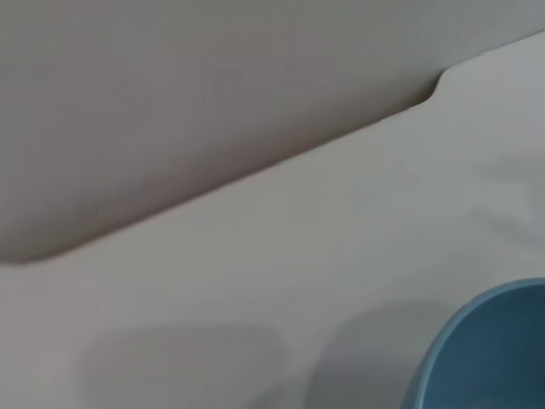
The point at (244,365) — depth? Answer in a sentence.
The point at (244,365) is at a depth of 28.2 centimetres.
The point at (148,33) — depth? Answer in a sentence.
The point at (148,33) is at a depth of 26.1 centimetres.
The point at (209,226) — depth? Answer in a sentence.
The point at (209,226) is at a depth of 33.6 centimetres.
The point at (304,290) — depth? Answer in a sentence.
The point at (304,290) is at a depth of 31.3 centimetres.
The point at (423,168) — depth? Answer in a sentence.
The point at (423,168) is at a depth of 38.4 centimetres.
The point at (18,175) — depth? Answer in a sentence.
The point at (18,175) is at a depth of 28.5 centimetres.
